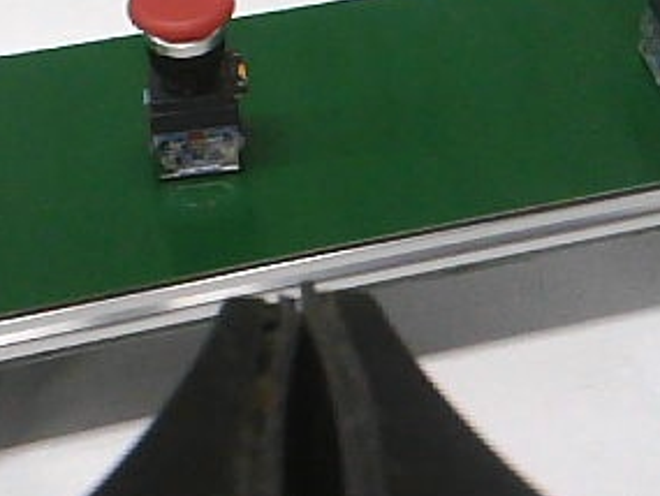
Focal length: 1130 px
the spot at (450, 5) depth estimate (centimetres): 50.8
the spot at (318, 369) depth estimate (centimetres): 10.7
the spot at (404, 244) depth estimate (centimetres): 41.4
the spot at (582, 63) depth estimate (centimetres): 47.7
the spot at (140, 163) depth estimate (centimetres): 44.0
